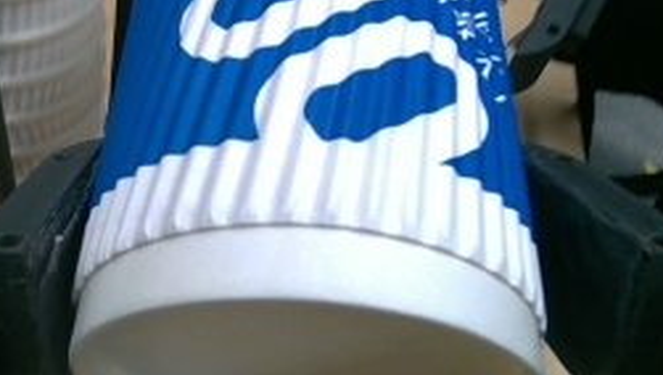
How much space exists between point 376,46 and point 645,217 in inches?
1.61

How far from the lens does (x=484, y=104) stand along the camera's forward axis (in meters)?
0.073

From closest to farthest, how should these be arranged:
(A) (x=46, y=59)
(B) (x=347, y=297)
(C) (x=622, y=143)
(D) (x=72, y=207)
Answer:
(B) (x=347, y=297), (D) (x=72, y=207), (A) (x=46, y=59), (C) (x=622, y=143)

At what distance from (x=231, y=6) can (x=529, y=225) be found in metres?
0.045

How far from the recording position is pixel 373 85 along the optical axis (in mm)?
65

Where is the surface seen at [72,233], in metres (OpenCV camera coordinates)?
(-0.035, 0.006, 0.074)

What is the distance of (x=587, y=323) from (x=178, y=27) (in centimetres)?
6.7

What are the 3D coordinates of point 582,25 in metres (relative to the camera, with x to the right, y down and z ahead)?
(0.067, -0.044, 0.162)

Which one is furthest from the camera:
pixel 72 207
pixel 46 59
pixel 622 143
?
pixel 622 143

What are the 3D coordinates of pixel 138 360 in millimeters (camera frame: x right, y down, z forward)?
(-24, 21, 69)

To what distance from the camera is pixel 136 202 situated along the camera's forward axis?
0.202 feet

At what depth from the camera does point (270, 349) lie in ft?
0.210

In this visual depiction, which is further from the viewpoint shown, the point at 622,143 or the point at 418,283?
the point at 622,143

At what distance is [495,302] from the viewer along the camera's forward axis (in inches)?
2.47

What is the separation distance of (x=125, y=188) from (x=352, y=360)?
0.105 feet

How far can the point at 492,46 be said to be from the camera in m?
0.080

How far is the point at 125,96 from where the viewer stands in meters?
0.072

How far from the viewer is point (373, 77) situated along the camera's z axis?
66 mm

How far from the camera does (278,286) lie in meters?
0.054

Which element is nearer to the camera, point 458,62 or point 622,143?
point 458,62

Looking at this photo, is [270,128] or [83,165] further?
[83,165]

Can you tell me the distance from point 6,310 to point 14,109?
120 millimetres
